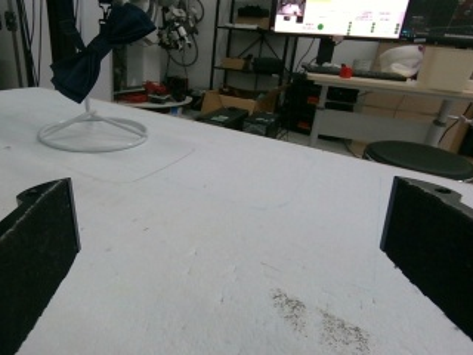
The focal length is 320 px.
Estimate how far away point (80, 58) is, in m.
0.316
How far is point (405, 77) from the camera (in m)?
1.365
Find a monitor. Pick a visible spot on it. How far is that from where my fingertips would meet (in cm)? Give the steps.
Where the fingertips would meet: pixel (220, 195), depth ≈ 11.2 cm
Monitor: pixel (361, 18), depth ≈ 148.4 cm
Forward = object depth − fingertip depth = 148.4 − 11.2 = 137.2 cm
Right of the fingertips ≈ 76.5 cm
Down from the fingertips ≈ -74.3 cm
Total distance = √(forward² + right² + down²) = √(137.2² + 76.5² + (-74.3)²) = 173.8 cm
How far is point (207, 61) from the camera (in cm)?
322.3
